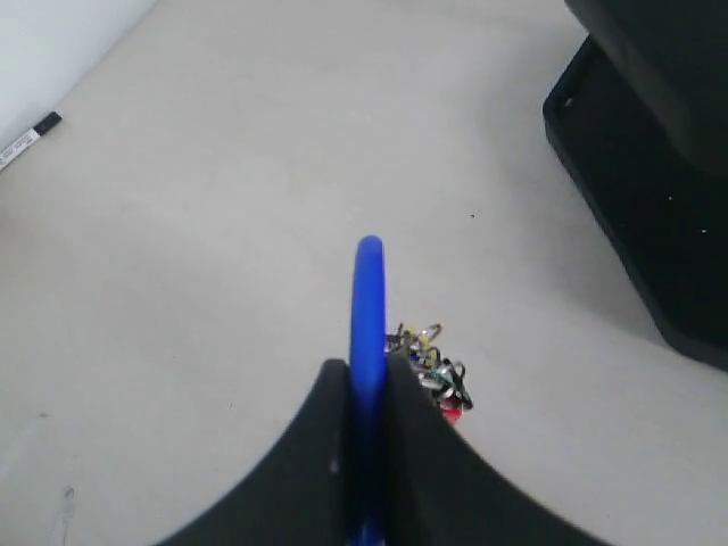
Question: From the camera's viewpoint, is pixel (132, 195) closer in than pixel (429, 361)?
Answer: no

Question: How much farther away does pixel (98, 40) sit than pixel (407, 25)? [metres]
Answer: 0.209 m

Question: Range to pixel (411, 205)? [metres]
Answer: 0.435 m

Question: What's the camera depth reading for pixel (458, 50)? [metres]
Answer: 0.519 m

